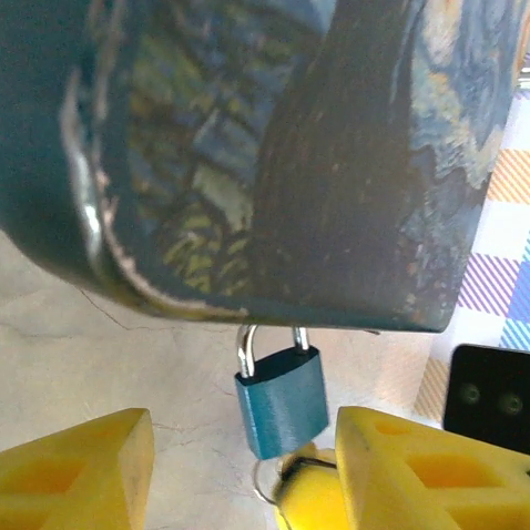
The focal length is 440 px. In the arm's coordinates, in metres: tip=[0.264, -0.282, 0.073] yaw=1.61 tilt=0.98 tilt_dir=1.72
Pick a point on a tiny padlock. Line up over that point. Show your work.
Tiny padlock: at (282, 386)
Going straight down, the gripper lands at: (74, 351)
Gap right in the image ~ 0.026 m
Gap up in the image ~ -0.007 m
Image right, in the arm's axes = (cos(yaw), sin(yaw)) = (cos(1.61), sin(1.61)) = (-0.039, 0.999)
Image up, in the arm's axes = (-sin(yaw), cos(yaw)) = (-0.999, -0.039)
Move = gap right * image right + gap up * image up = 0.026 * (-0.039, 0.999) + (-0.007) * (-0.999, -0.039) = (0.006, 0.026) m
Goal = tip + move = (0.264, -0.282) + (0.006, 0.026) = (0.270, -0.256) m
Length of the move = sqrt(0.006**2 + 0.026**2) = 0.027 m
Already lined up (within 0.02 m)? 0.027 >= 0.02, so no
